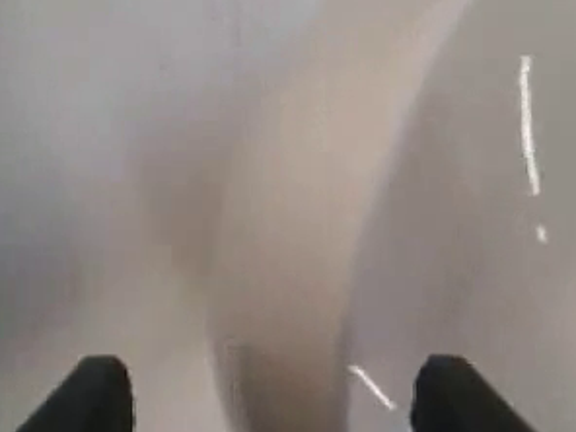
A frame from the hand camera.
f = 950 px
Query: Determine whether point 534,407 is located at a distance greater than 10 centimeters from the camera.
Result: Yes
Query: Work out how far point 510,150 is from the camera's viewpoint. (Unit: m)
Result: About 0.185 meters from the camera.
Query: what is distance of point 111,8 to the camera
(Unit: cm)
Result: It's about 12.9 centimeters away.
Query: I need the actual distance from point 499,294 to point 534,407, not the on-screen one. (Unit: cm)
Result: My estimate is 2.9 centimeters.
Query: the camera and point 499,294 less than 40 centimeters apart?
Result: Yes
